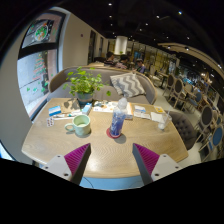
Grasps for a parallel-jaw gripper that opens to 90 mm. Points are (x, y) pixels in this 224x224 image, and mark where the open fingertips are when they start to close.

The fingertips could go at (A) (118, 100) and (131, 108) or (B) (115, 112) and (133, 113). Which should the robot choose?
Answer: A

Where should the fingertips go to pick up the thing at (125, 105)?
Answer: [[113, 105], [131, 105]]

